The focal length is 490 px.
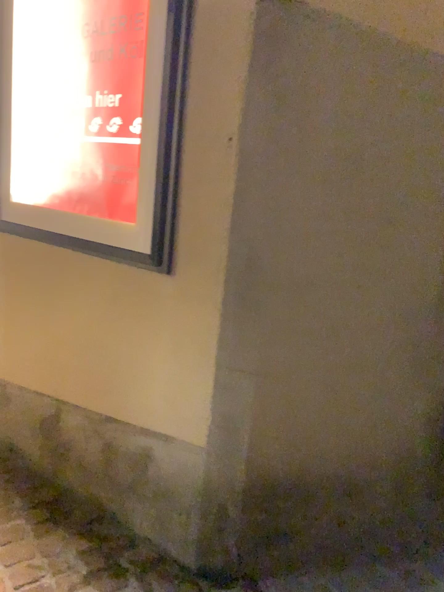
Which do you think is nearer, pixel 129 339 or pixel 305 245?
pixel 305 245

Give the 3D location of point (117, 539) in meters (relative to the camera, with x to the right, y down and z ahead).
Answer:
(-0.36, 0.87, 1.72)

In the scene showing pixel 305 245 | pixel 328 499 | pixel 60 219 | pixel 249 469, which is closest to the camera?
pixel 305 245

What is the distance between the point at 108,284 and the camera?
68.2 inches

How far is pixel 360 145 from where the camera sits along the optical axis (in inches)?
55.0

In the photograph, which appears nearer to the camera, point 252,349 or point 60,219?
point 252,349

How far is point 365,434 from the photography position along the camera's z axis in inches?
66.9

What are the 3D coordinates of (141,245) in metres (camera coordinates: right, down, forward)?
(-0.25, -0.14, 1.55)

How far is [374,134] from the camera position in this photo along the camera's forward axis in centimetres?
141

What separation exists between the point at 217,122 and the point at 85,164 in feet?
2.47

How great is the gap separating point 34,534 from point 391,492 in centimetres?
130

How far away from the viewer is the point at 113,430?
1811mm

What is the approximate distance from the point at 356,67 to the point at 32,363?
171 centimetres

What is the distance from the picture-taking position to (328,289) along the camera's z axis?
146 cm

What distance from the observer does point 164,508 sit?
1.66 meters

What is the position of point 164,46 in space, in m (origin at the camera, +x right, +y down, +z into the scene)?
(-0.16, -0.70, 1.40)

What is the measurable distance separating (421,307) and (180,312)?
833mm

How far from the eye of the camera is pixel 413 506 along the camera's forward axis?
1.91 m

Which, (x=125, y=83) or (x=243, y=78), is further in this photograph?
(x=125, y=83)

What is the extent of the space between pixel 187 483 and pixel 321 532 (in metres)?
0.52

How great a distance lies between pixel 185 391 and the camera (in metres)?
1.54

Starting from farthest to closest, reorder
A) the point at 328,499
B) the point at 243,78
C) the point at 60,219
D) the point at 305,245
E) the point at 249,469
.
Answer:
the point at 60,219, the point at 328,499, the point at 249,469, the point at 305,245, the point at 243,78

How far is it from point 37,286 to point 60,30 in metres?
1.04
